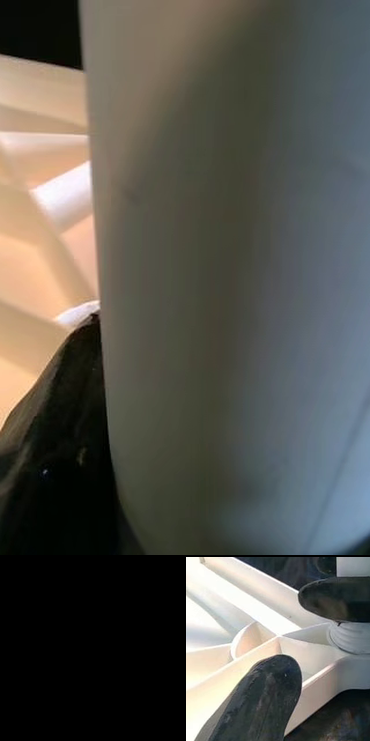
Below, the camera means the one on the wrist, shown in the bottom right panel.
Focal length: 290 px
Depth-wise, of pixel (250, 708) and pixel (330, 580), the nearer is pixel (250, 708).
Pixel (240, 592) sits 276 millimeters from the camera.
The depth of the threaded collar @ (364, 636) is 170 millimeters.
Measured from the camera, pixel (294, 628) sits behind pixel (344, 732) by 55 millimeters.
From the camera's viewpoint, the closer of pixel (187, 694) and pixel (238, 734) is pixel (238, 734).
